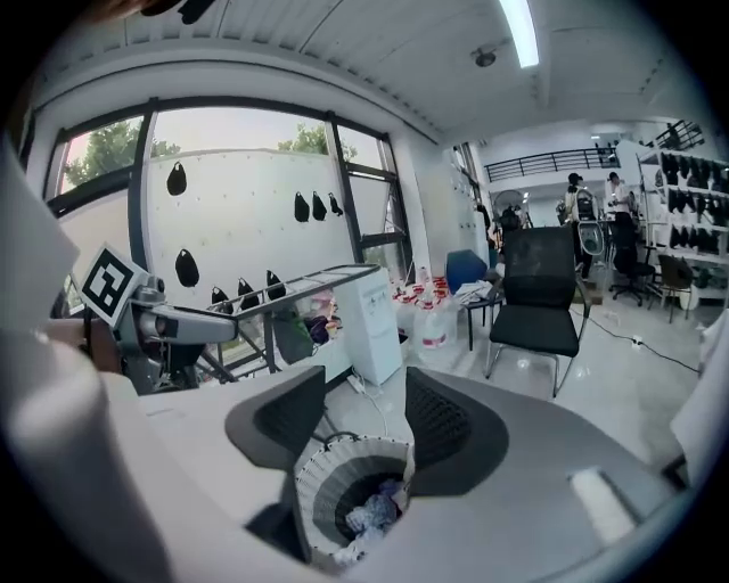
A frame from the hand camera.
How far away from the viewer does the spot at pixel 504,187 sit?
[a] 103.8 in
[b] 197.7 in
b
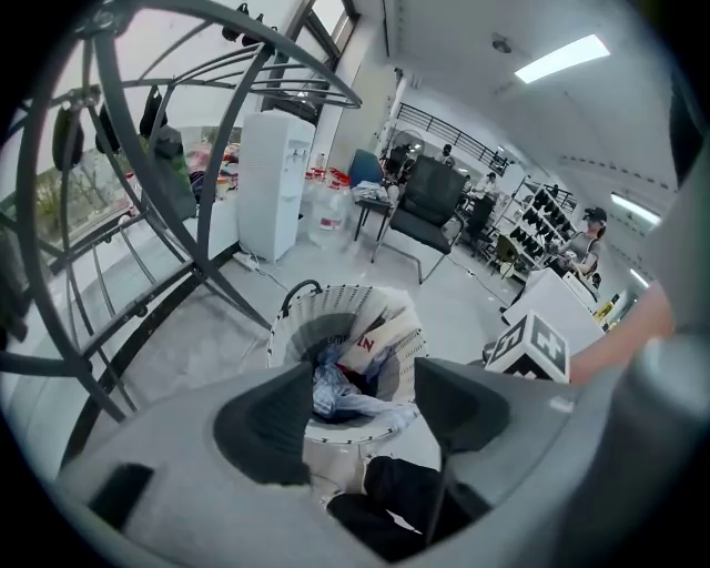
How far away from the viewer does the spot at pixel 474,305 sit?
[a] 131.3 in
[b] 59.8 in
b
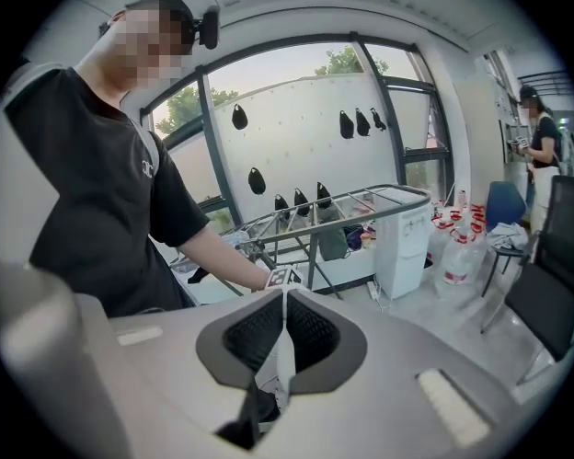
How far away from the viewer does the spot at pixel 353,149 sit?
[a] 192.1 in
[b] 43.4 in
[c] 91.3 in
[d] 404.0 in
b
